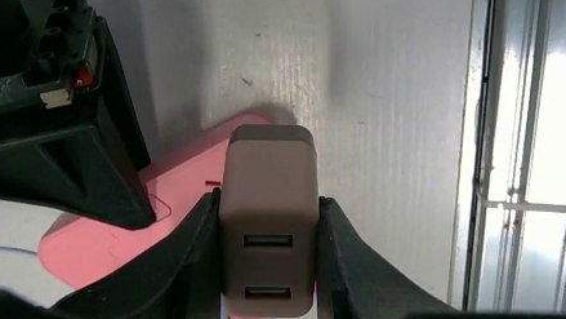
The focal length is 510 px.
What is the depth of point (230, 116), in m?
0.268
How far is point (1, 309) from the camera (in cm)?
3.6
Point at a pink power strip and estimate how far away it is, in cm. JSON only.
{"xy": [117, 230], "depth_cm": 25.3}
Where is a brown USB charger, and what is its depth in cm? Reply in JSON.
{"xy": [267, 256], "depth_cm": 13.0}
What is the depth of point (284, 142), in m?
0.147
